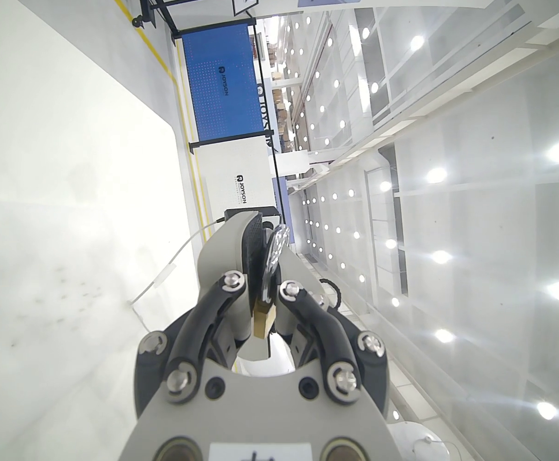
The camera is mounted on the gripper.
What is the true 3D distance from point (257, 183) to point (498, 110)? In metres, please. approx. 4.97 meters
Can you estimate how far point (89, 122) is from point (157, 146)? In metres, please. approx. 0.22 meters
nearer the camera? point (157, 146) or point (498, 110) point (157, 146)
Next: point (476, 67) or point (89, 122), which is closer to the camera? point (89, 122)
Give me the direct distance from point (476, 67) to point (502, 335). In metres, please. approx. 5.44 meters
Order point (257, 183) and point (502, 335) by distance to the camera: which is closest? point (257, 183)
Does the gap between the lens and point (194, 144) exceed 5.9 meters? no
